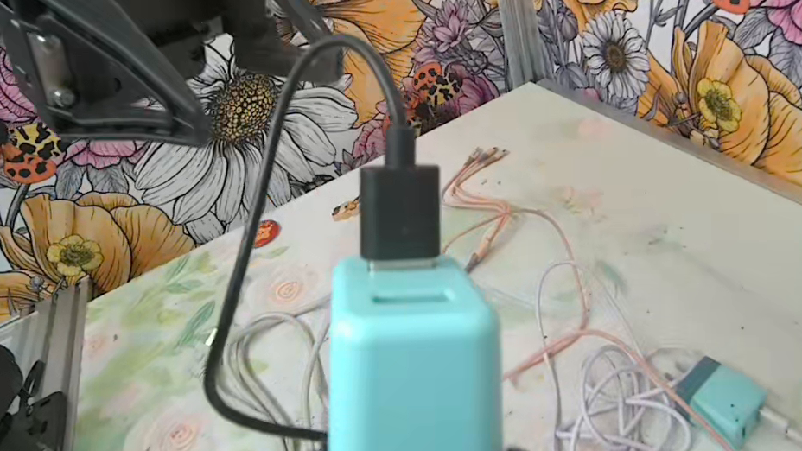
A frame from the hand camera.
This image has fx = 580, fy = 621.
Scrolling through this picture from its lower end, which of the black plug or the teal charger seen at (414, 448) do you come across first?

The teal charger.

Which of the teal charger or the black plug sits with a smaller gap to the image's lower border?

The teal charger.

